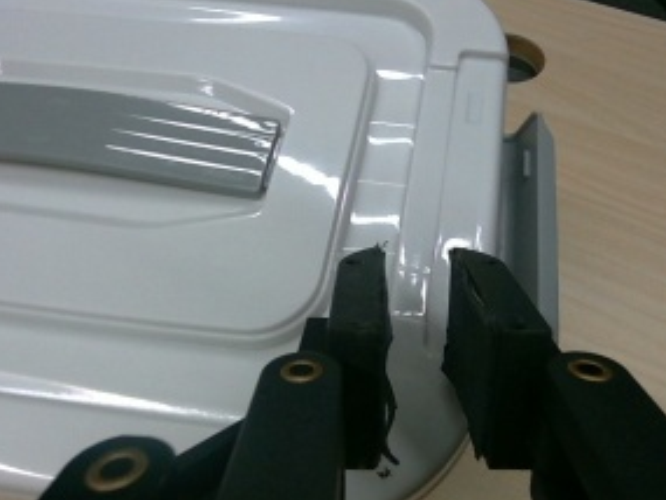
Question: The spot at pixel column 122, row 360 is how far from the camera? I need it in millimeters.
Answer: 161

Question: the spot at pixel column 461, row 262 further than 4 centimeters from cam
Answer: yep

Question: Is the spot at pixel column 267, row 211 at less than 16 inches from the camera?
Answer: yep

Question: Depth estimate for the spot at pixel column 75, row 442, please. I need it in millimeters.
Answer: 131

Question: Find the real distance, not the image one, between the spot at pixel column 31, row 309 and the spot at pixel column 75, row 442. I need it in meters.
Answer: 0.061

